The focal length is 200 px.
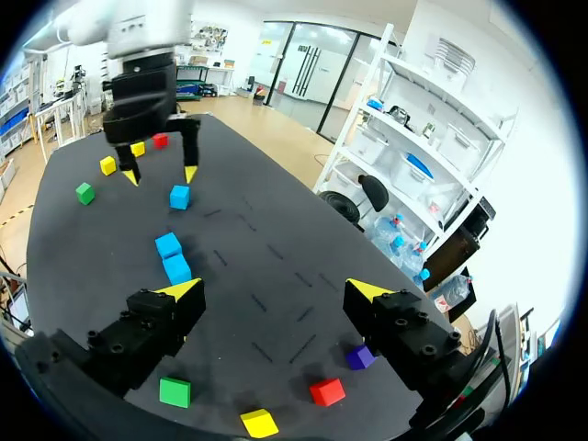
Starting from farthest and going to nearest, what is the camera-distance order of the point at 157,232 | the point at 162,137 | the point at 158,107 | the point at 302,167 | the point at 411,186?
the point at 302,167 → the point at 411,186 → the point at 162,137 → the point at 157,232 → the point at 158,107

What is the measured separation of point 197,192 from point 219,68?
3.97 m

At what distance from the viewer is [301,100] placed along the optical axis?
3.15m

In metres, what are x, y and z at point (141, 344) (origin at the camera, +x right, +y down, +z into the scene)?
(-0.046, 0.043, 0.040)

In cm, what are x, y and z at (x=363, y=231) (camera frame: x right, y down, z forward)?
(60.4, 12.5, 134.5)

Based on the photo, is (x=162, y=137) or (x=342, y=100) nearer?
(x=162, y=137)

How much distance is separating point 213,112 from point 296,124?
1.50 metres

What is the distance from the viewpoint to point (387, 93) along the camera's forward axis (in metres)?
1.33

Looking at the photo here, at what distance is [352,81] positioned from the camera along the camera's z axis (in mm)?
2430

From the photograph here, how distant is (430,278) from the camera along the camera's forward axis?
123.8 centimetres

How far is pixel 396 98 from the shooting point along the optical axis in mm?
1301

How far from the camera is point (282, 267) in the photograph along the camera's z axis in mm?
304

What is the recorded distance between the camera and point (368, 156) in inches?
52.30

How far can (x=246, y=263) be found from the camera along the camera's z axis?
0.29 meters

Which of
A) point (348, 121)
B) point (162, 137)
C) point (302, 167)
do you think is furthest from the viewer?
point (302, 167)

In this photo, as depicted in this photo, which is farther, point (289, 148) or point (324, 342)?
point (289, 148)

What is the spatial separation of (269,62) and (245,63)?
1.849ft

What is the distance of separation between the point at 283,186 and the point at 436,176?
1.57m

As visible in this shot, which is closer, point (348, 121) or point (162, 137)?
point (162, 137)

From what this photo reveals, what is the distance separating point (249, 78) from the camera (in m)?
3.34

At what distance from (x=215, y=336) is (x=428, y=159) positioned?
5.969 feet

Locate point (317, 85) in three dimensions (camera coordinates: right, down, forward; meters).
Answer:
(0.630, -2.258, 2.836)

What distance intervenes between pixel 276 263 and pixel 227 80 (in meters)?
4.31
